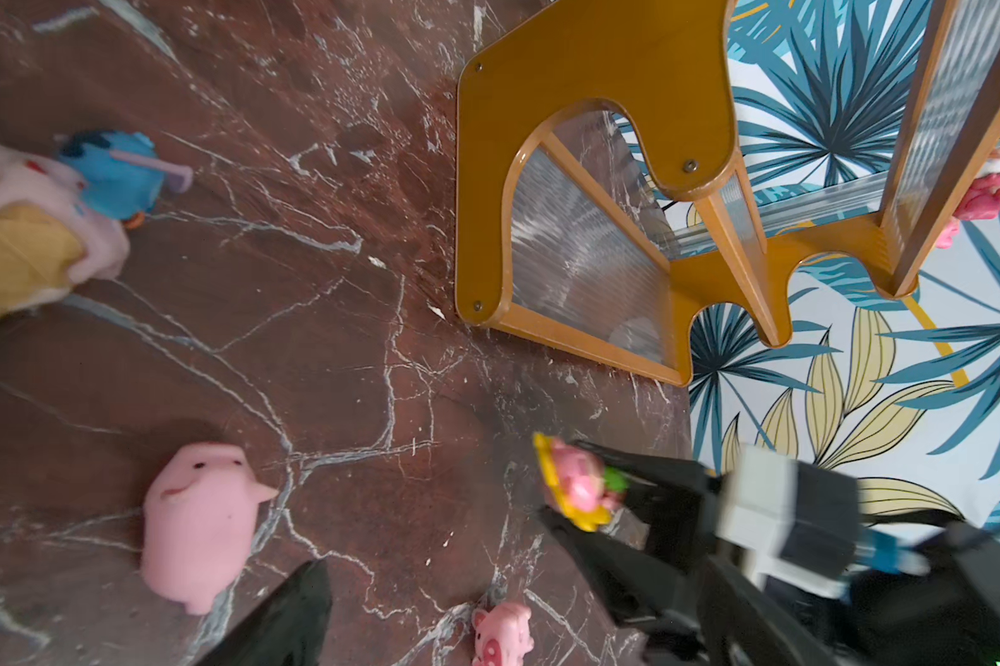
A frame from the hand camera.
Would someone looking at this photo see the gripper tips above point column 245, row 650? Yes.
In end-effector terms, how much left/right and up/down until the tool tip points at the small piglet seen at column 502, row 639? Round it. Adjust 1 cm to the left and 17 cm down.
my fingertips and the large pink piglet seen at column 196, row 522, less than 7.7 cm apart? No
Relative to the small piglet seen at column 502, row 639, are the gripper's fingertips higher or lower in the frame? In the frame, the gripper's fingertips appear higher than the small piglet seen at column 502, row 639.
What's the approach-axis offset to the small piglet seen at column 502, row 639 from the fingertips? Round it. 8 cm from the fingertips.
